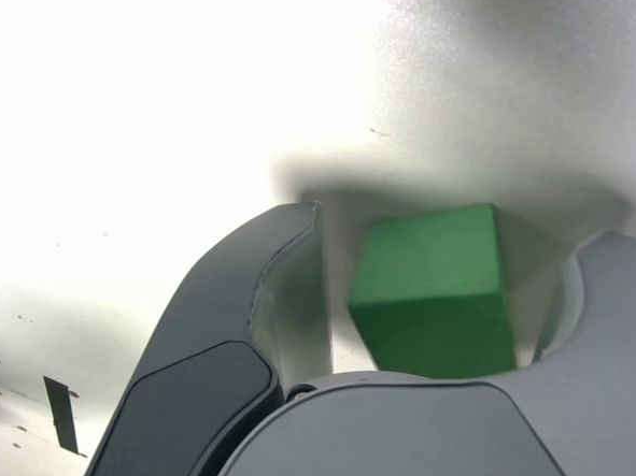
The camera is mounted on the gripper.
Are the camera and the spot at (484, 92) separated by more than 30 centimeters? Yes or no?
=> No.
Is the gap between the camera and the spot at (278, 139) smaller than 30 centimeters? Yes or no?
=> Yes.
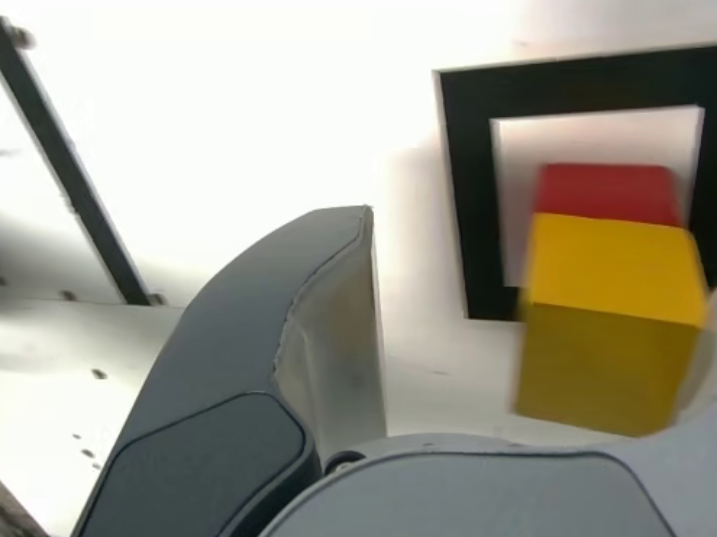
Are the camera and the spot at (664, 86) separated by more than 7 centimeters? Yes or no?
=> Yes.
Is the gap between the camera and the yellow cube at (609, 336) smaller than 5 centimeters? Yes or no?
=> No.
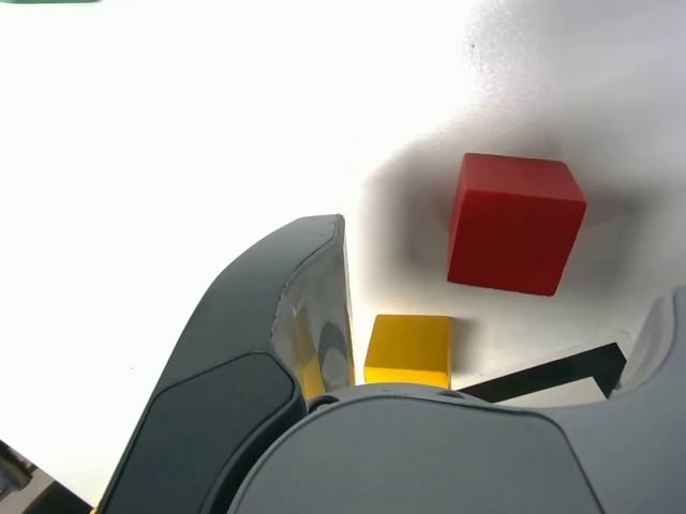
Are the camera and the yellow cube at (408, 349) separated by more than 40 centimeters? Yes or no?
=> No.
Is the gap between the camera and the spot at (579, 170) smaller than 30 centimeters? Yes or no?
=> Yes.
